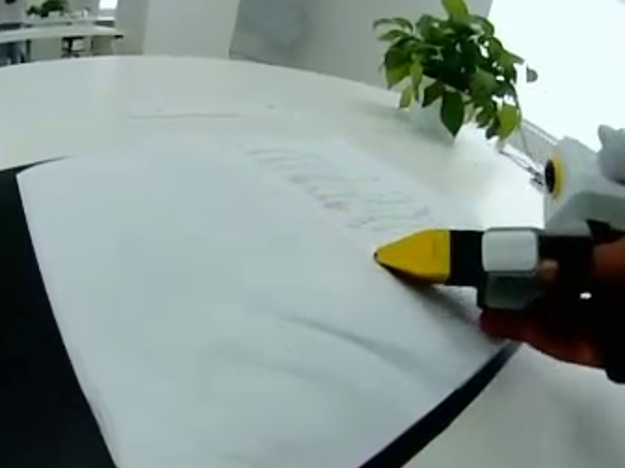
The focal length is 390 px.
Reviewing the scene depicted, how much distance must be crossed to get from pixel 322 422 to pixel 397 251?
0.125m

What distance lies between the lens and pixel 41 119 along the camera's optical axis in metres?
0.361

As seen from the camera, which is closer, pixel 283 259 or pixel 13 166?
pixel 283 259

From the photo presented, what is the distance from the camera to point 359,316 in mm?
202

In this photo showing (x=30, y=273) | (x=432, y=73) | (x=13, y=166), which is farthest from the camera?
(x=432, y=73)

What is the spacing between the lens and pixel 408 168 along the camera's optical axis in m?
0.529

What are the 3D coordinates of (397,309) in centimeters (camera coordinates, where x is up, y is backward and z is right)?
(-4.1, -21.8, 4.9)

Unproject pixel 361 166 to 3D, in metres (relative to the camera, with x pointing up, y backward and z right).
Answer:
(0.076, -0.429, 0.056)

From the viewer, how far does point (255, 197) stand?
285mm

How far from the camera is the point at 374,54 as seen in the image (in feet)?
8.881

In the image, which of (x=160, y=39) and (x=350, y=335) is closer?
(x=350, y=335)

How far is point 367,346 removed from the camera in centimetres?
18.4

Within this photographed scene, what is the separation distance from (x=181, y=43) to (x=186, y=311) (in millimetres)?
2940

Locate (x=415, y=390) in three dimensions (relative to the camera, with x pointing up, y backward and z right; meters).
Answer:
(-0.069, -0.168, 0.051)

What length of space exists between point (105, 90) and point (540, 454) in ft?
2.163

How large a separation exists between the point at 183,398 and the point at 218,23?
3147 millimetres

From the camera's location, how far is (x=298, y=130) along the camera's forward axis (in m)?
0.518

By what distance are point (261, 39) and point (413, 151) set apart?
3159 mm

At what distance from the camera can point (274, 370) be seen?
6.15 inches

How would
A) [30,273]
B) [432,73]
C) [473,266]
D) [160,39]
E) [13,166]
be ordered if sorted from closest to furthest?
1. [30,273]
2. [473,266]
3. [13,166]
4. [432,73]
5. [160,39]

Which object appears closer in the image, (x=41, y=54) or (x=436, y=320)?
(x=436, y=320)

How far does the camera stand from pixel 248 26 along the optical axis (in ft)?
10.857

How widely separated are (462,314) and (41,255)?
25.3 centimetres
